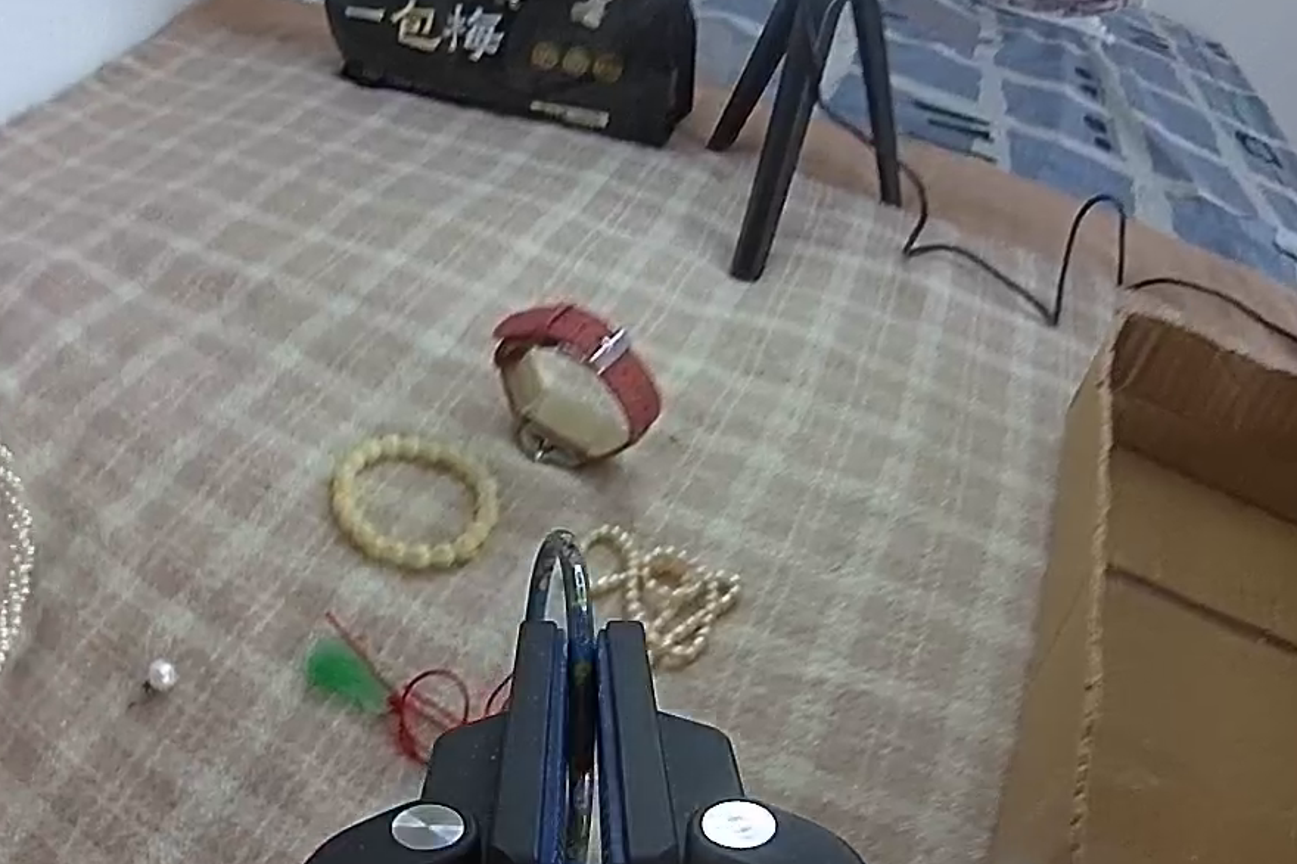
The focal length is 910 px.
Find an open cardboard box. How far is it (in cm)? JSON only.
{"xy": [1263, 690], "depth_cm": 24.6}
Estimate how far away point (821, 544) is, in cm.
29.7
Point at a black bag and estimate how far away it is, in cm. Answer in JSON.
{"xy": [519, 12], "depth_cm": 48.6}
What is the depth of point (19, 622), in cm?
24.5
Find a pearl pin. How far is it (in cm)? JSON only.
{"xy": [161, 678], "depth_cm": 23.3}
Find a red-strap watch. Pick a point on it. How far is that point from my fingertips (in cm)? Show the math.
Where the fingertips would meet: at (587, 664), depth ≈ 12.9 cm
Red-strap watch: at (578, 388), depth ≈ 30.3 cm
Forward = object depth - fingertip depth = 30.3 - 12.9 = 17.4 cm
Right of the fingertips ≈ -0.2 cm
Down from the fingertips ≈ -4.5 cm
Straight-line distance = √(forward² + right² + down²) = √(17.4² + (-0.2)² + (-4.5)²) = 18.0 cm
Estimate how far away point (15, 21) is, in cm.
47.4
